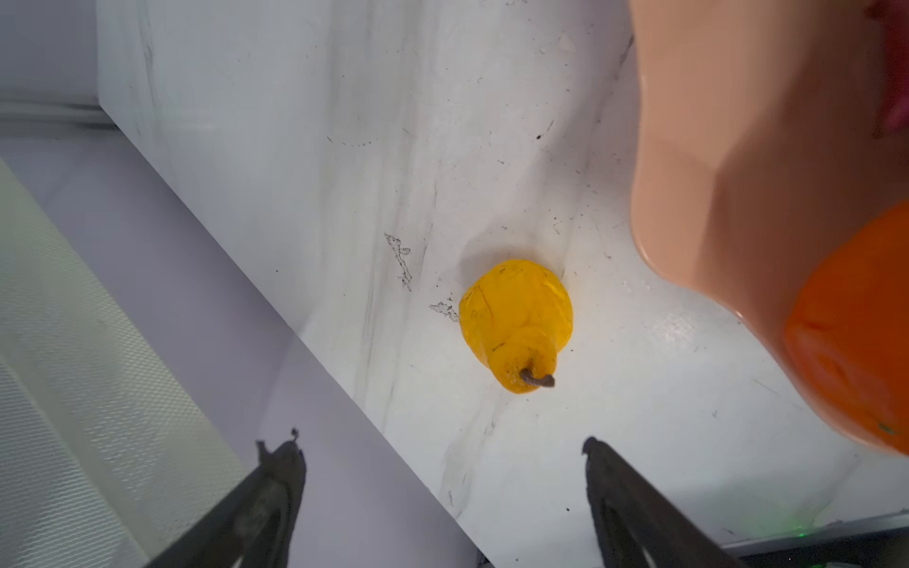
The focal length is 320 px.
how far left or right do the fingers have to go to be in line with the yellow pear at (x=516, y=324)
(in mm) Tell me briefly.
Answer:
Roughly 36mm to the right for the yellow pear at (x=516, y=324).
What is the distance between the camera and the yellow pear at (x=516, y=324) in mm? Tell me briefly.
Answer:
Looks like 157mm.
